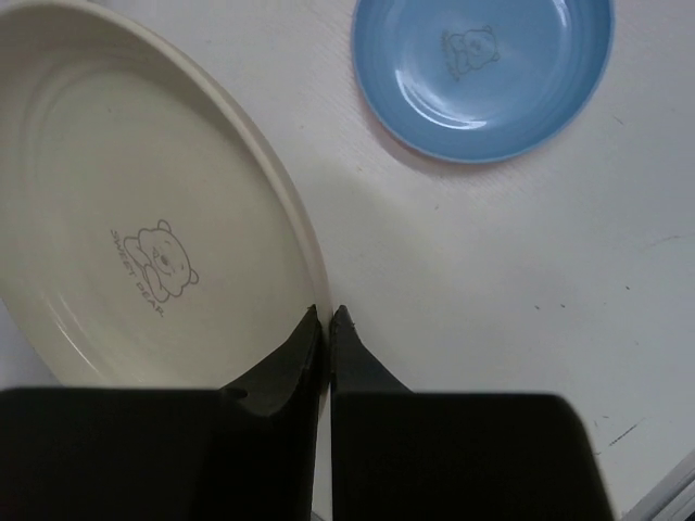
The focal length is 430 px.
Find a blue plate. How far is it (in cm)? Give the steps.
Pixel: (471, 80)
Edge pixels: (358, 81), (598, 81)
Size in the image = 598 - 358 = 240 px
Actual size ~ 18.7 cm
Depth = focal length * actual size / size in the image = 430 * 18.7 / 240 = 33.5 cm
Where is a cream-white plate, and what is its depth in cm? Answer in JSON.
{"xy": [160, 259], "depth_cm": 18.1}
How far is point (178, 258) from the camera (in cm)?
17.6
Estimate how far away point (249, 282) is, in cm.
16.4
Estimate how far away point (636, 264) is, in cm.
36.7
